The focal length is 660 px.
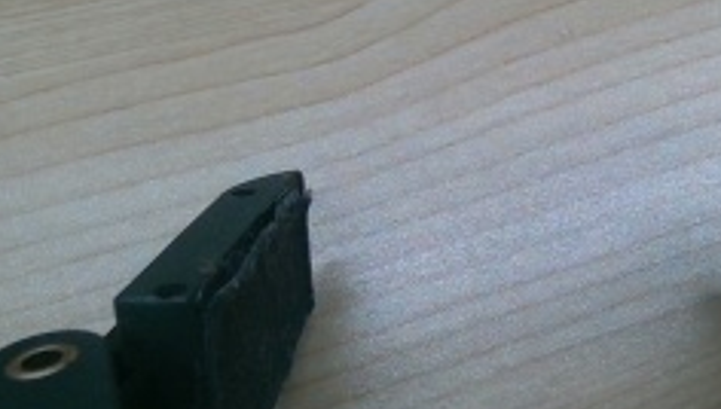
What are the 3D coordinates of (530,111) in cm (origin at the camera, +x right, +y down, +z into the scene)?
(3.2, -1.8, 12.1)

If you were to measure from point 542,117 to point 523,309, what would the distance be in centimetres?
3.7

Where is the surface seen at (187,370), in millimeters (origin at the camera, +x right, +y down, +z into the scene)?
(-15, 15, 64)

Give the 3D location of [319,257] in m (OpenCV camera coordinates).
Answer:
(-0.006, 0.009, 0.114)

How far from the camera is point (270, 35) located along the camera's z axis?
13.6 centimetres

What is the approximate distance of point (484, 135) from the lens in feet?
0.394

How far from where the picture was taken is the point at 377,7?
13.7cm

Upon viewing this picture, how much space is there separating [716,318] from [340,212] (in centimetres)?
6.5

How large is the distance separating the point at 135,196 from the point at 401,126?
0.048m

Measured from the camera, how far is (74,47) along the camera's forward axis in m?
0.140

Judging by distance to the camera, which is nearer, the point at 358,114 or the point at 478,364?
the point at 478,364

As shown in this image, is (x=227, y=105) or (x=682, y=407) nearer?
(x=682, y=407)

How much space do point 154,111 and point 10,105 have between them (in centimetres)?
2.7

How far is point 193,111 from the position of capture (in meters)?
0.130

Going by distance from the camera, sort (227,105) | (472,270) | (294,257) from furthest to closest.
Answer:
(227,105) > (472,270) > (294,257)

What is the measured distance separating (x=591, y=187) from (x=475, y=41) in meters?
0.039

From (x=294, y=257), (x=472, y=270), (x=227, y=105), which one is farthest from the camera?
(x=227, y=105)

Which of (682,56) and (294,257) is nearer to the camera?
(294,257)

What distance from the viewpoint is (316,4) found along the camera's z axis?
5.46 inches

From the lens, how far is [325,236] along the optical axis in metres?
0.116

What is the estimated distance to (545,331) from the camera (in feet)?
0.339

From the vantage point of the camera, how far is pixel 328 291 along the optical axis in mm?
111

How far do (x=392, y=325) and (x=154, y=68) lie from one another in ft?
0.231
